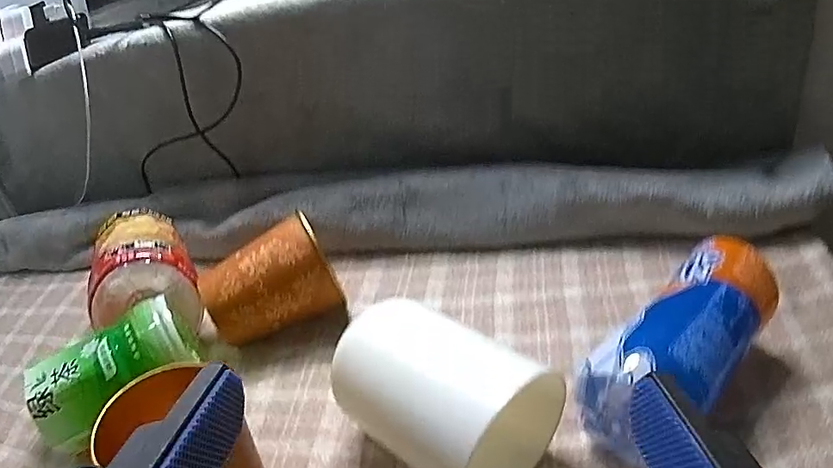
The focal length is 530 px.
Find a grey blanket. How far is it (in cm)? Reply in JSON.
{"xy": [506, 204], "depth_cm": 38.1}
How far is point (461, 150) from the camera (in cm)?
41.2
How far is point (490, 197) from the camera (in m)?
0.385
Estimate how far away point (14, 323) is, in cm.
38.7
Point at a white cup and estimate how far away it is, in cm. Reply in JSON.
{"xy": [473, 414], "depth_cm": 19.3}
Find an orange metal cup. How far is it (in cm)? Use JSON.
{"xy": [277, 281], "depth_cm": 31.7}
